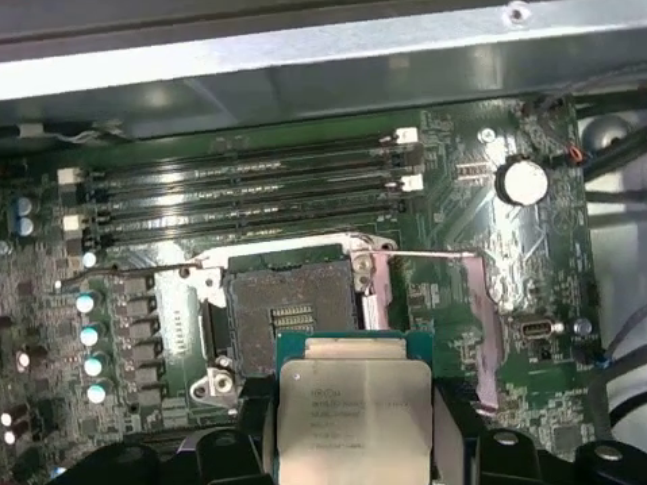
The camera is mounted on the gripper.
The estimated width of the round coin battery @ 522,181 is 0.024 m.
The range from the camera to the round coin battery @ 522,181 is 0.246 m.
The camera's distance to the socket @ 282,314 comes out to 0.246 m.
